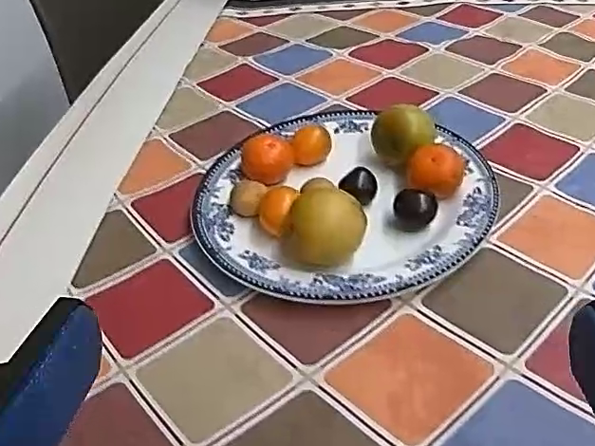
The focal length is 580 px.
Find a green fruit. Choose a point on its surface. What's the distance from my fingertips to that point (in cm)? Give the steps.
Where the fingertips would meet: pixel (334, 292), depth ≈ 13.1 cm
Green fruit: pixel (401, 126), depth ≈ 42.5 cm
Ahead = object depth − fingertip depth = 42.5 − 13.1 = 29.4 cm
Right of the fingertips ≈ 4.9 cm
Down from the fingertips ≈ -4.5 cm
Straight-line distance = √(ahead² + right² + down²) = √(29.4² + 4.9² + (-4.5)²) = 30.1 cm
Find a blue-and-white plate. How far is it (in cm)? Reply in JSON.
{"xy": [397, 259], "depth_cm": 36.2}
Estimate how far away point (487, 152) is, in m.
0.461
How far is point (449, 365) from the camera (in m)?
0.293
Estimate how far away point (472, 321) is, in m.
0.318
